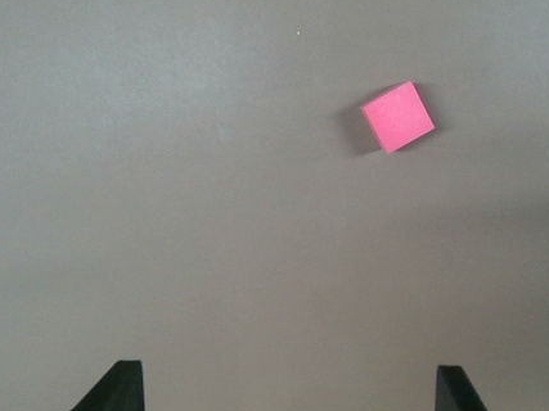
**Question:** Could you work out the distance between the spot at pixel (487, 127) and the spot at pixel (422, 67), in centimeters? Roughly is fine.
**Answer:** Estimated: 11 centimeters.

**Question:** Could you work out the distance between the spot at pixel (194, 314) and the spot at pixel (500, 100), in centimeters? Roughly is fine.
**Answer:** Estimated: 48 centimeters.

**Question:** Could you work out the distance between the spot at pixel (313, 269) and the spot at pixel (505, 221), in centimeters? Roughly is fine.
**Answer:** Estimated: 25 centimeters.

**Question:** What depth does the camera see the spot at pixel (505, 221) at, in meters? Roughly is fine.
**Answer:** Close to 0.60 meters.

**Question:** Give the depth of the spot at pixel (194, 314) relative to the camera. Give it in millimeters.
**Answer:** Looks like 680 millimeters.

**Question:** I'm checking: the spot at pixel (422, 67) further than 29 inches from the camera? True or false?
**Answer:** false

